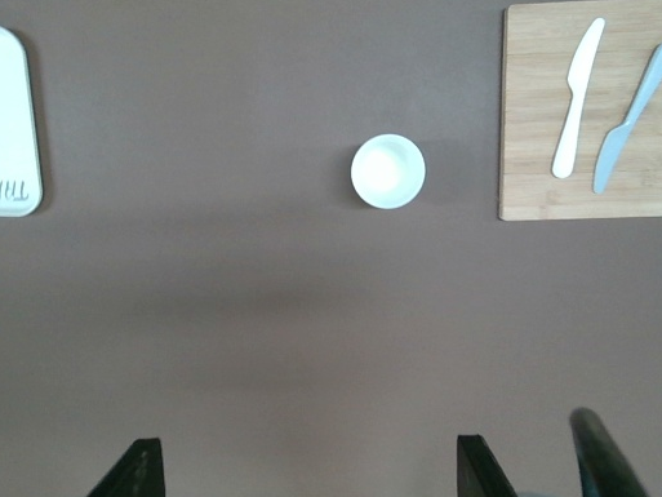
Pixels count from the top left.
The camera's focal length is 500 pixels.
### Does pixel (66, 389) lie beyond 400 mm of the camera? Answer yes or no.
Yes.

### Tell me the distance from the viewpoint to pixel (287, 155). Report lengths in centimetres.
The camera is separated from pixel (287, 155) by 60.8 cm.

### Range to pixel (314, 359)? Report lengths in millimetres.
Pixel (314, 359) is at a depth of 658 mm.

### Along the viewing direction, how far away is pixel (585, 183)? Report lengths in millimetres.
Pixel (585, 183) sits 579 mm from the camera.

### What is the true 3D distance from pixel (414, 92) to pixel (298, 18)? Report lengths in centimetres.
The segment joining pixel (414, 92) and pixel (298, 18) has a length of 15.7 cm.

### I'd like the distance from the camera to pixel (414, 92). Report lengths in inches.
The estimated depth of pixel (414, 92) from the camera is 23.0 in.

